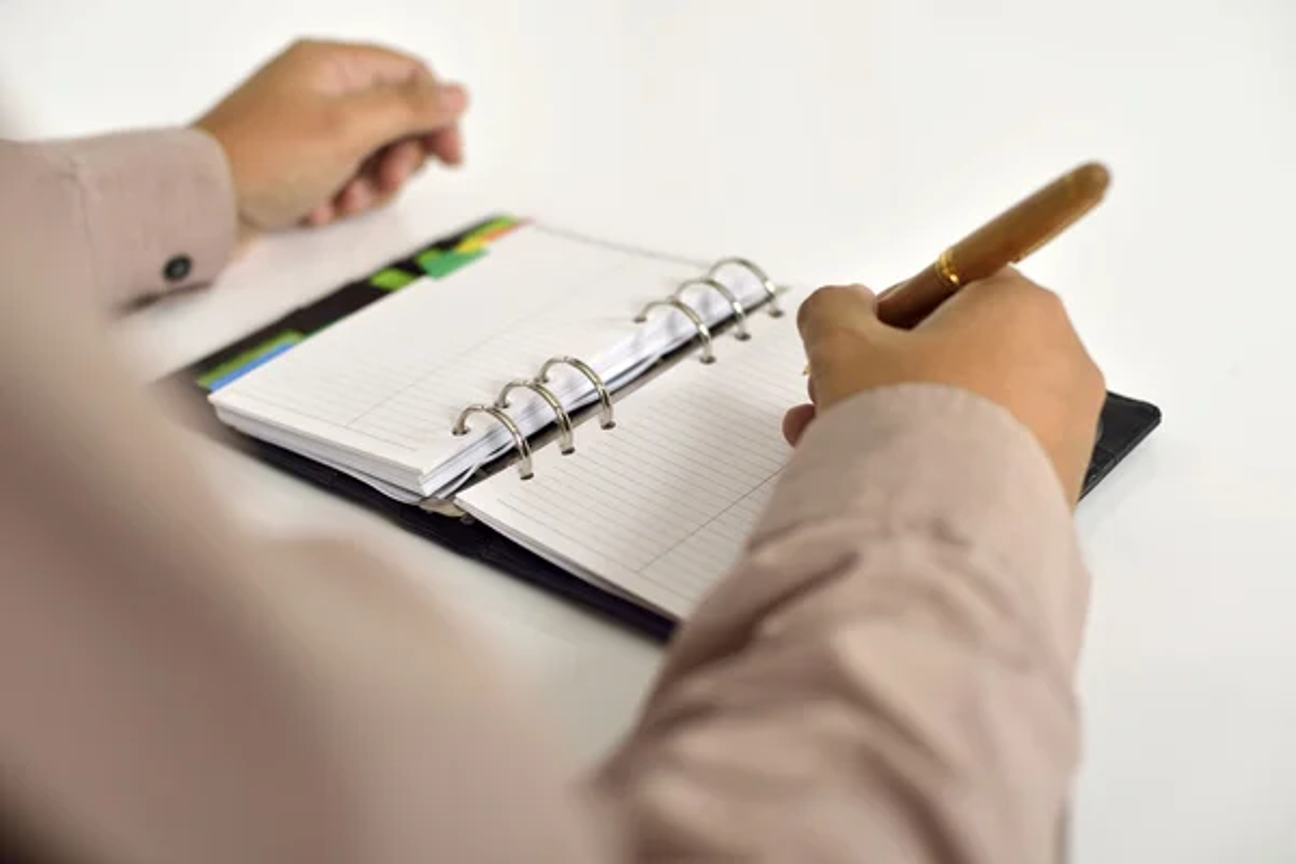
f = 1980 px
The direct distance between the lined page seen at (463, 353) and the black notebook cover seen at (482, 536) works out to 10 cm.
The distance separating the pen seen at (994, 245) and the shirt sleeve seen at (145, 210) is roughly 34 cm.
Judging by eye, the shirt sleeve seen at (145, 210) is 75 cm from the camera.
The lined page seen at (463, 353) has a depth from the camera of 70 cm.
Between the black notebook cover seen at (482, 536) and the point at (491, 268), the one that comes first in depth is the black notebook cover seen at (482, 536).
Looking through the camera, the open notebook seen at (549, 409) is about 65 cm away.
In this photo, of the pen seen at (994, 245) and the point at (150, 314), the more distant one is the point at (150, 314).
